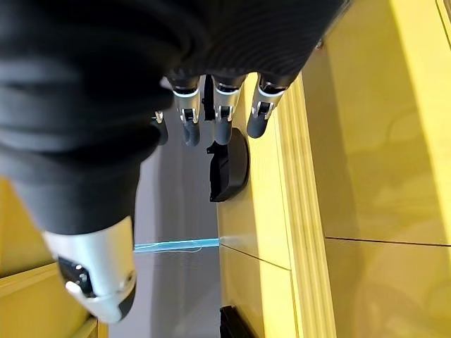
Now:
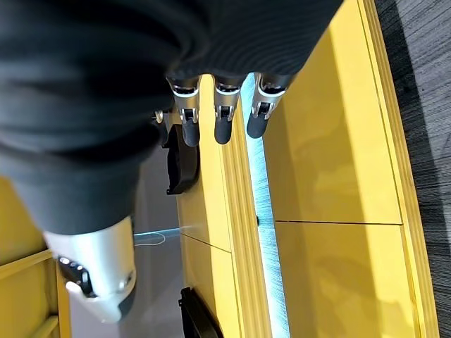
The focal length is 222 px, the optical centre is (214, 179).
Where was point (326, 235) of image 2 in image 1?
[391, 258]
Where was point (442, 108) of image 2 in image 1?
out of view
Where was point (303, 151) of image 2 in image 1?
[360, 160]
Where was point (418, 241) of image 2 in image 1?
out of view
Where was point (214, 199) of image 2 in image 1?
[268, 207]
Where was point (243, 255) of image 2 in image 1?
[305, 274]
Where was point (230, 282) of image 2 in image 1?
[288, 305]
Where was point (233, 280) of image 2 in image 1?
[292, 303]
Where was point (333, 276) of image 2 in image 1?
[399, 307]
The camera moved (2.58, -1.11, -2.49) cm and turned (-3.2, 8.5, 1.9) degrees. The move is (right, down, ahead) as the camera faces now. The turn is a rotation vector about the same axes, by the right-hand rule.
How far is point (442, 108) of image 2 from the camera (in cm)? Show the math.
In image 1: out of view, so can't triangulate
Depth by eye ≈ 46.3 cm
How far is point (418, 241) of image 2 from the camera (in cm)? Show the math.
In image 1: out of view, so can't triangulate
Depth by eye ≈ 39.7 cm
